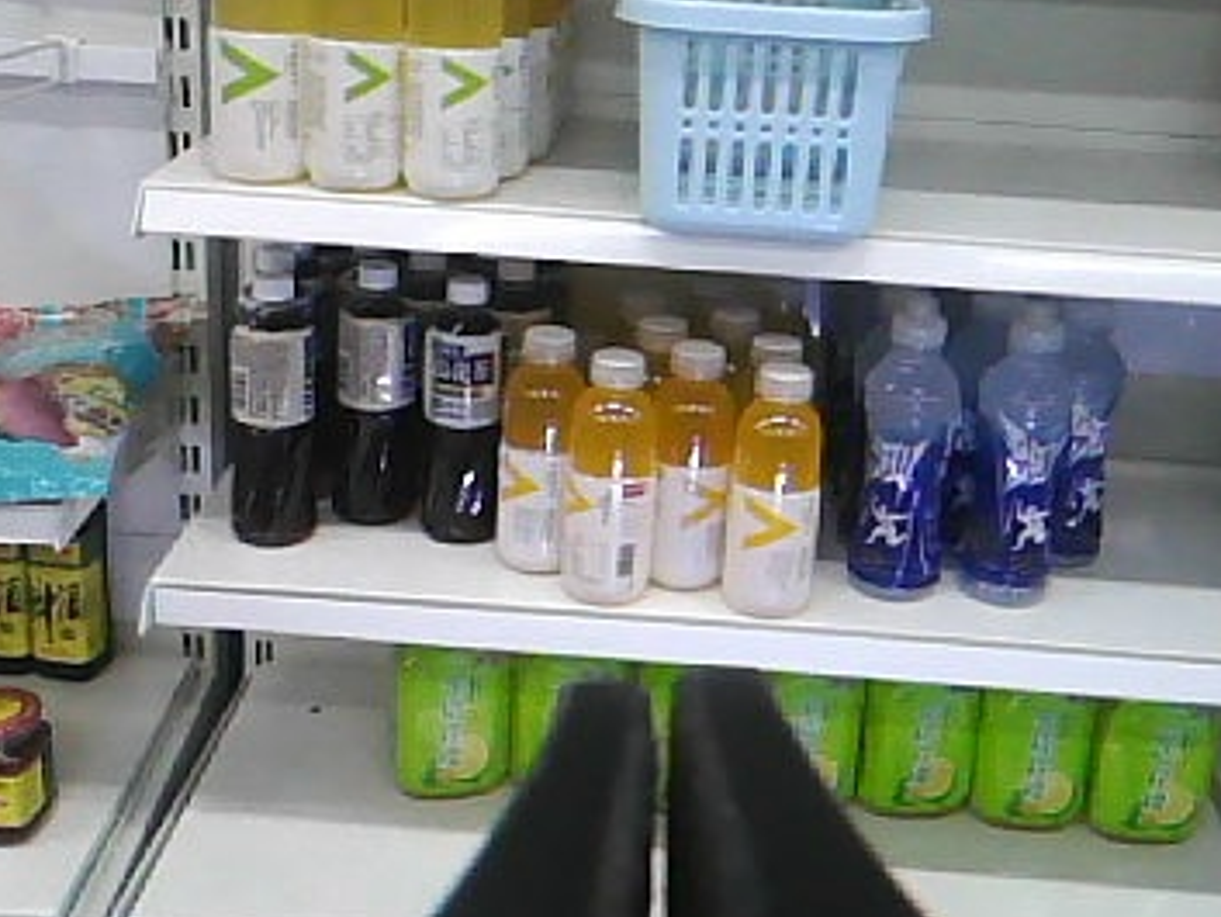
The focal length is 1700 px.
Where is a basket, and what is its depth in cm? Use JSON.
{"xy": [769, 74], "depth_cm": 106.2}
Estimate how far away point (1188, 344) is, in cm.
152.1
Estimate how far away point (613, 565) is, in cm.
122.5
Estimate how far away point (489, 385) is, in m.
1.29
